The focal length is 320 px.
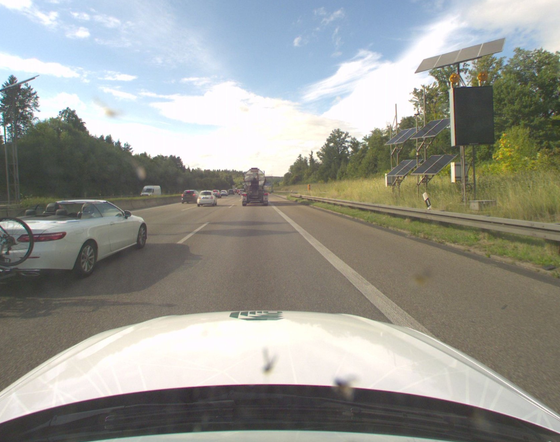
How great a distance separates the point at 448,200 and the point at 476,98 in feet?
12.0

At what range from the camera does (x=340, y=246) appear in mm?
8624

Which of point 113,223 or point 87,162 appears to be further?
point 87,162

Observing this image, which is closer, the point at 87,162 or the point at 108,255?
the point at 108,255

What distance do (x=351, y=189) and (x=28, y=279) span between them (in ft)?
108

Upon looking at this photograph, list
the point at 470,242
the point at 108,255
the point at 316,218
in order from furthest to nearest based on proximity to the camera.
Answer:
1. the point at 316,218
2. the point at 470,242
3. the point at 108,255

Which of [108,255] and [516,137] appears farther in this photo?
[516,137]

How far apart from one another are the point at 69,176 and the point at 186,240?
176 ft

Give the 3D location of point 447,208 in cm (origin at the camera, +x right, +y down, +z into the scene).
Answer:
(540, -45, 1112)

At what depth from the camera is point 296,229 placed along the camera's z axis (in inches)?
483

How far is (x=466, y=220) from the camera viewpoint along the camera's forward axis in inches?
360

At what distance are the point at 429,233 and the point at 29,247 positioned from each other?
9847mm

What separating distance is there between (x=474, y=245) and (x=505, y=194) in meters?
5.90

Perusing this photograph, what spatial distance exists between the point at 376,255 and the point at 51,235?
20.7 feet

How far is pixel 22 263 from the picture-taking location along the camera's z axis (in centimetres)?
414

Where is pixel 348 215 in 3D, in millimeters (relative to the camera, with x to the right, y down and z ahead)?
(3691, -373, 18225)

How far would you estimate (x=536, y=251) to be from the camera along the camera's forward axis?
7.03 m

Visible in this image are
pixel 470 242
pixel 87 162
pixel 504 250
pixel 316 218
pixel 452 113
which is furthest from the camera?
pixel 87 162

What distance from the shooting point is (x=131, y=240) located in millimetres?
7721

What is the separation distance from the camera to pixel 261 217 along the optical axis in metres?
17.5

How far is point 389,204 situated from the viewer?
14885 mm

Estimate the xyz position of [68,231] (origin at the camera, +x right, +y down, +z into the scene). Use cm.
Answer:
(-353, 17, 512)

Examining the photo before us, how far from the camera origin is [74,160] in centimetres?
5162
